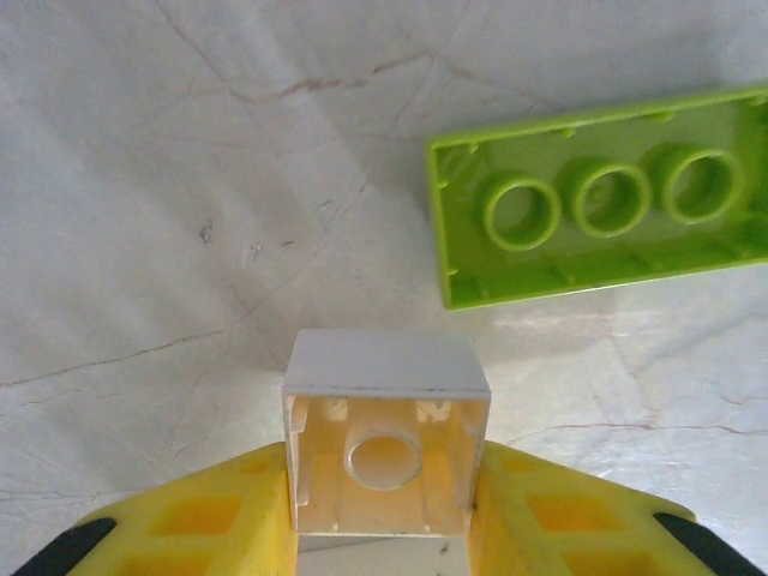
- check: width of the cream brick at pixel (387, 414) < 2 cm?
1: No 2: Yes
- 1
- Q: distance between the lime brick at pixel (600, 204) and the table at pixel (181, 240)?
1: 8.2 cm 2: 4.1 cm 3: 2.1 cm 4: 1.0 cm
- 1
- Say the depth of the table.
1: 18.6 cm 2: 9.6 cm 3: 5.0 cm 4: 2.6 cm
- 2
